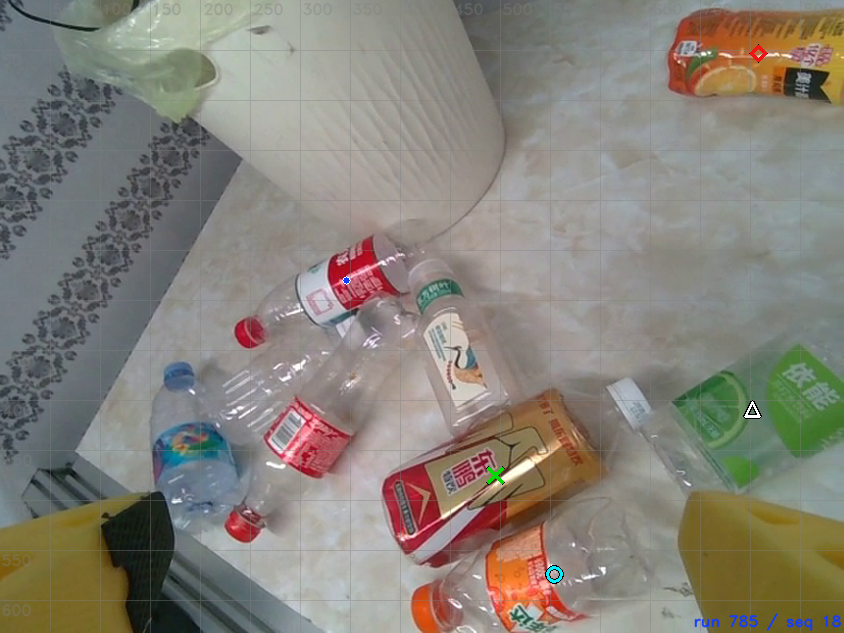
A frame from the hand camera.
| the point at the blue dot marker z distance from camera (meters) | 0.478 |
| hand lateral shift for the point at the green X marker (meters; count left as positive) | -0.045 |
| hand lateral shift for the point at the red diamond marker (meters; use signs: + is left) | -0.246 |
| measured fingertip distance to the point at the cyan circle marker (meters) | 0.226 |
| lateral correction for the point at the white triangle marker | right |
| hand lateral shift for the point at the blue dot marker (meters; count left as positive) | 0.069 |
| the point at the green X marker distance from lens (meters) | 0.319 |
